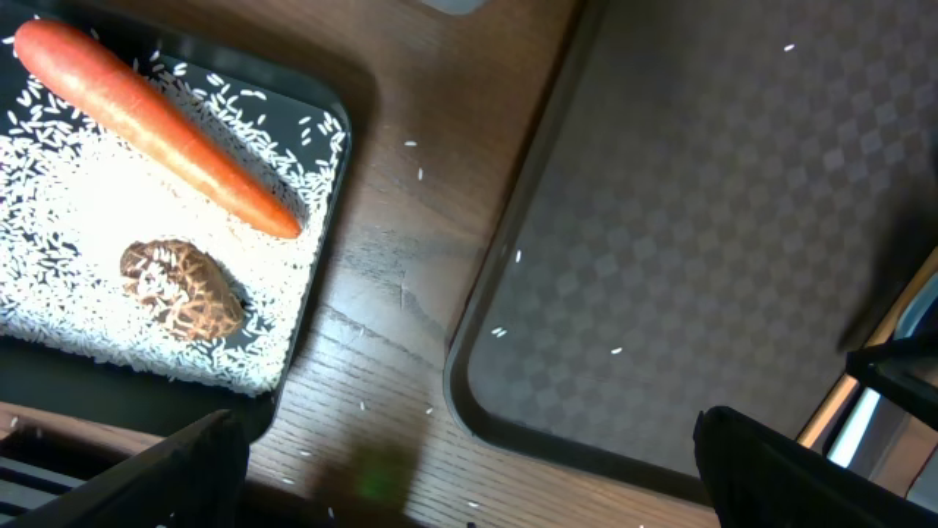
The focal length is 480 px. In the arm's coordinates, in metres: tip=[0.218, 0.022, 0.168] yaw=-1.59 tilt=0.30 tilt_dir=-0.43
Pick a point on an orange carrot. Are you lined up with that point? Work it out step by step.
Orange carrot: pixel (66, 59)
Spot straight below the gripper: (432, 267)
Offset right in the image ≈ -0.160 m
Offset up in the image ≈ 0.098 m
Image right, in the arm's axes = (cos(yaw), sin(yaw)) = (cos(-1.59), sin(-1.59)) = (-0.019, -1.000)
Image up, in the arm's axes = (-sin(yaw), cos(yaw)) = (1.000, -0.019)
Move = offset right × image right + offset up × image up = -0.160 × (-0.019, -1.000) + 0.098 × (1.000, -0.019) = (0.101, 0.158) m
Target = tip + move = (0.218, 0.022) + (0.101, 0.158) = (0.319, 0.180) m
Distance to move = √(0.101² + 0.158²) = 0.188 m
Lined up (within 0.02 m)? 0.188 ≥ 0.02, so no
